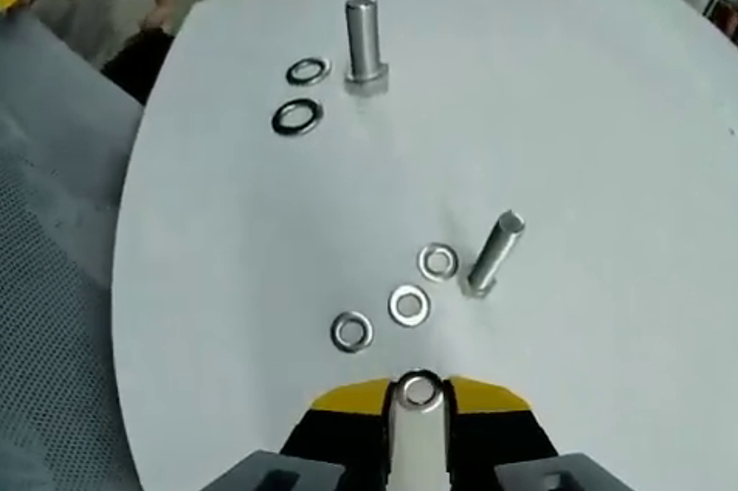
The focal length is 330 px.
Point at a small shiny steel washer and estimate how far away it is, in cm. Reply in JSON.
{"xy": [410, 321], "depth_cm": 14.4}
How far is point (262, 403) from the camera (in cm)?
12.5
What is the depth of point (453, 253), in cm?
15.8
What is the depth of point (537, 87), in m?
0.22
